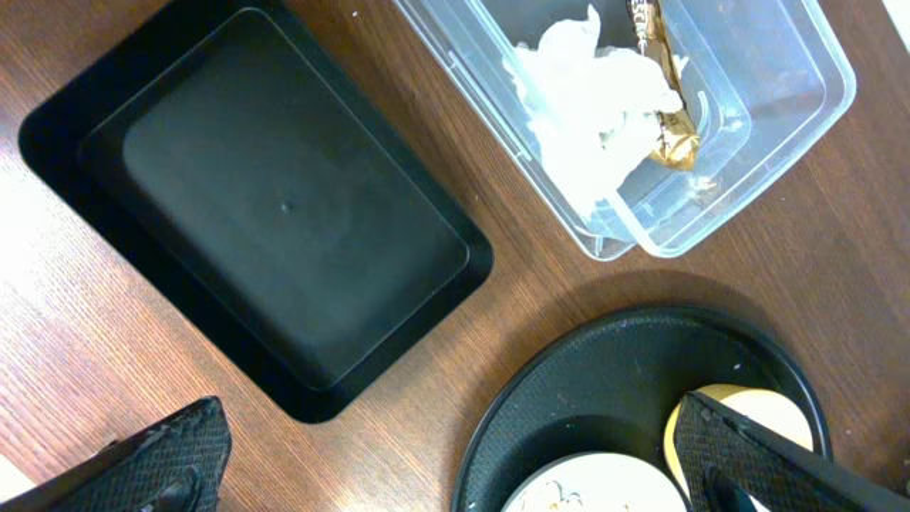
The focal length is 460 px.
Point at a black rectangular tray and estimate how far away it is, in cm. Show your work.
Pixel: (213, 147)
Edges: (119, 44), (399, 355)
Size in pixels = √((399 − 119)² + (355 − 44)²) = 418 px
Real size ≈ 28.1 cm
Depth = focal length × real size ÷ size in pixels = 460 × 28.1 ÷ 418 = 30.9 cm
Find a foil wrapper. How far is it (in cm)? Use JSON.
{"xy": [674, 154], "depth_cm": 36.7}
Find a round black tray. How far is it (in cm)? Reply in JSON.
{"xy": [589, 400], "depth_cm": 39.8}
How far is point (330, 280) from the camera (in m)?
0.36
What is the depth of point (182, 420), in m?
0.08
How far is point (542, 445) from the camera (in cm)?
39.4
